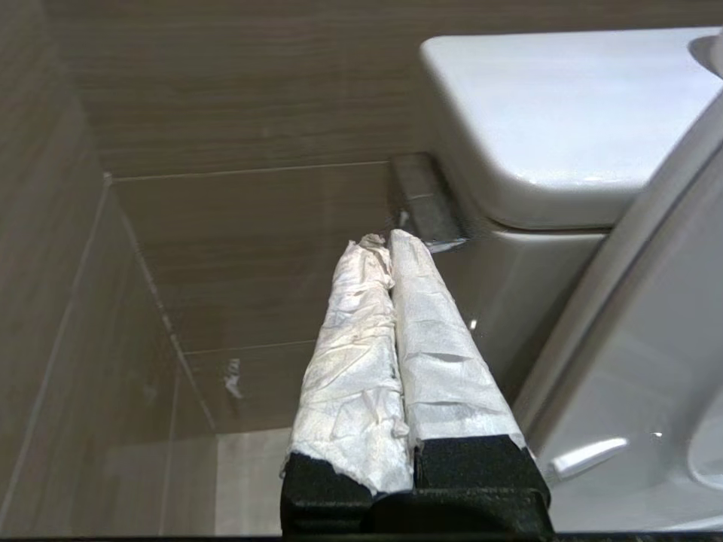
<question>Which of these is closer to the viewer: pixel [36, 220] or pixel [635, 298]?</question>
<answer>Pixel [635, 298]</answer>
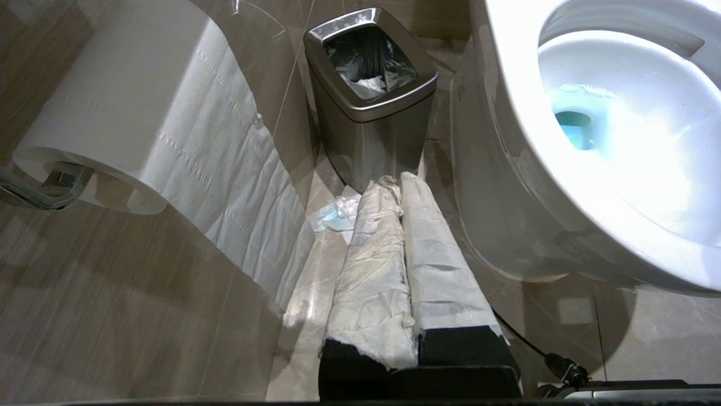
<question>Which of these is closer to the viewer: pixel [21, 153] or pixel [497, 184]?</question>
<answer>Pixel [21, 153]</answer>
